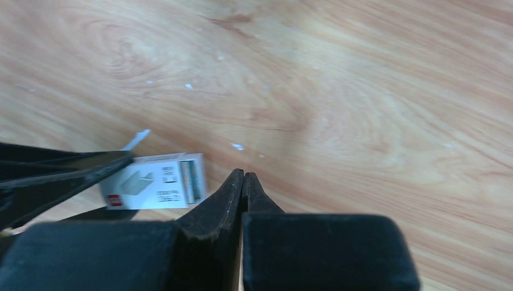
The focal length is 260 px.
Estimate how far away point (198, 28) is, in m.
0.146
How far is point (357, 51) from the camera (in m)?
0.139
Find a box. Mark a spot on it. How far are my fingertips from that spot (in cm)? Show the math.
Where the fingertips would meet: at (243, 175), depth ~ 14.9 cm
Box: at (161, 182), depth ~ 15.4 cm
Forward = object depth - fingertip depth = 15.4 - 14.9 = 0.5 cm
Right of the fingertips ~ -4.9 cm
Down from the fingertips ~ 0.5 cm
Total distance = sqrt(forward**2 + right**2 + down**2) = sqrt(0.5**2 + (-4.9)**2 + 0.5**2) = 5.0 cm
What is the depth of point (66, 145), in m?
0.175
